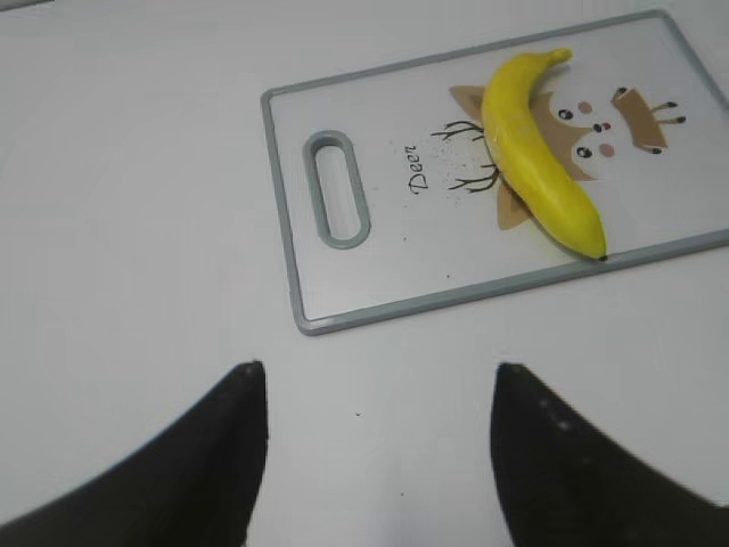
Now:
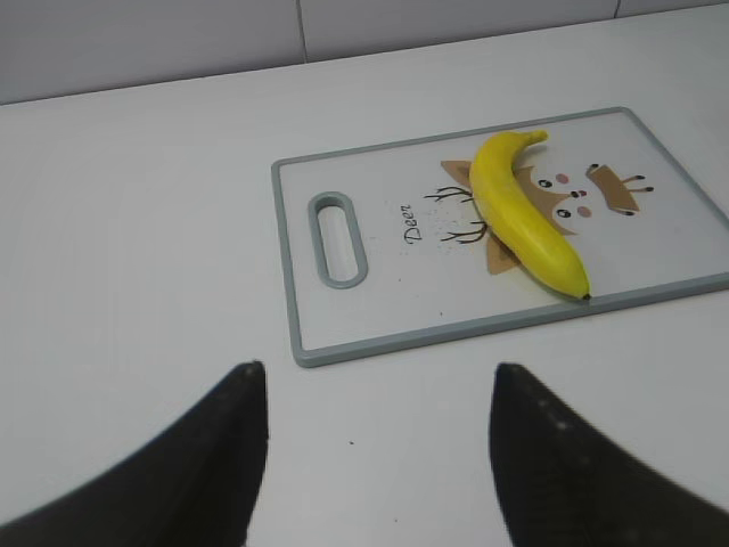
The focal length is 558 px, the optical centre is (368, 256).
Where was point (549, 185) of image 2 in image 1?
[570, 116]
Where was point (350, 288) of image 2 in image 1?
[352, 248]
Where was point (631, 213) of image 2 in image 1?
[658, 151]
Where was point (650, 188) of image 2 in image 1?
[682, 118]
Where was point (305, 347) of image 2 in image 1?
[308, 315]
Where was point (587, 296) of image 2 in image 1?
[603, 258]
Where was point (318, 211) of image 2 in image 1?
[315, 153]
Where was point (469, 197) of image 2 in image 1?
[481, 134]
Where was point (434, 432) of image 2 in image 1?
[440, 404]
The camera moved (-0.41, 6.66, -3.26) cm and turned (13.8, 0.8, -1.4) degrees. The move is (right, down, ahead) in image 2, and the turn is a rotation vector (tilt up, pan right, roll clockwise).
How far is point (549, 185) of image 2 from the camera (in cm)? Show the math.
In image 1: (570, 116)
Lens distortion: small
Without the rotation = (570, 116) rotated by (-13.8, -0.8, 1.4) degrees = (557, 258)
Shift in y = 258 - 185 = 73 px
Pixels from centre = 258 - 256 = 2 px
Depth = (focal length * move down - pixels from centre * move ahead) / shift = (558 * 6.66 - 2 * (-3.26)) / 73 = (3716.28 - (-6.52)) / 73 = 3722.8 / 73 = 51.0 cm
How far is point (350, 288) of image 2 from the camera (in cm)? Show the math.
In image 1: (352, 248)
Lens distortion: small
Without the rotation = (352, 248) rotated by (-13.8, -0.8, 1.4) degrees = (342, 384)
Shift in y = 384 - 288 = 96 px
Pixels from centre = 384 - 256 = 128 px
Depth = (focal length * move down - pixels from centre * move ahead) / shift = (558 * 6.66 - 128 * (-3.26)) / 96 = (3716.28 - (-417.28)) / 96 = 4133.56 / 96 = 43.1 cm
